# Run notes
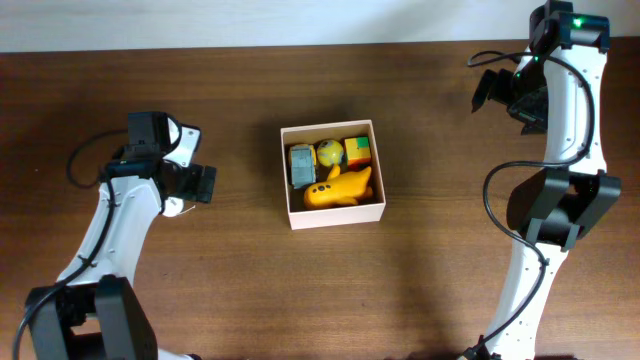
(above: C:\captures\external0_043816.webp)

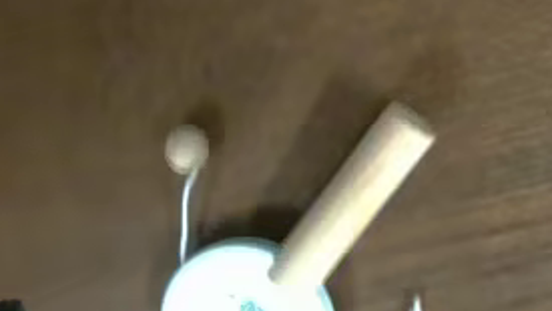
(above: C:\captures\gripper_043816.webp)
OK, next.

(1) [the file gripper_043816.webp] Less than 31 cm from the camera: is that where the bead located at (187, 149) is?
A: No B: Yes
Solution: B
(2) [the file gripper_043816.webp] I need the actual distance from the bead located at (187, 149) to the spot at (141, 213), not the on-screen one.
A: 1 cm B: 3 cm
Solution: B
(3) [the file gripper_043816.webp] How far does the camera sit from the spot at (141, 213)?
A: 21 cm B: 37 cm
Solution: A
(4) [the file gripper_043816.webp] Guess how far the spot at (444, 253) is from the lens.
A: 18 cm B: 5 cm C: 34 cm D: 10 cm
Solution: A
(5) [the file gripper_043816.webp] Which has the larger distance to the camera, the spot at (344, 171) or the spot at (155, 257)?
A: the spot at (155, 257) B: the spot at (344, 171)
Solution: A
